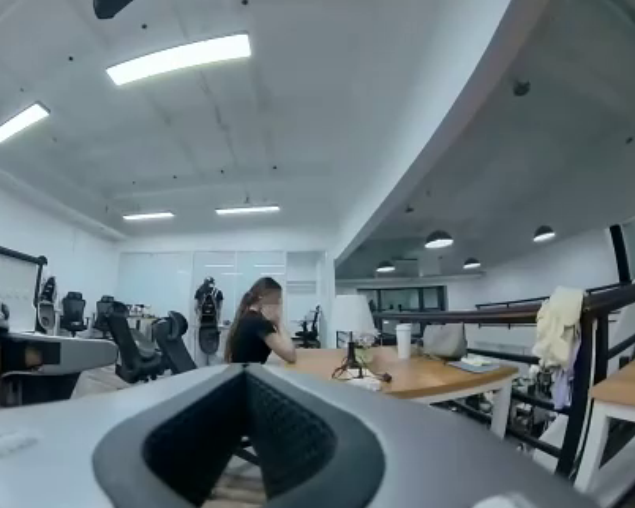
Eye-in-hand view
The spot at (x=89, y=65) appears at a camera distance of 5 ft.
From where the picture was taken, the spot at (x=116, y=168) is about 11 ft away.
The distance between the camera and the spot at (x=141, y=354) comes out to 6 ft.
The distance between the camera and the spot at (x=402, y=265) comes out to 22 ft.
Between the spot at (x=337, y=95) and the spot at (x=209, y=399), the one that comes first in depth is the spot at (x=209, y=399).
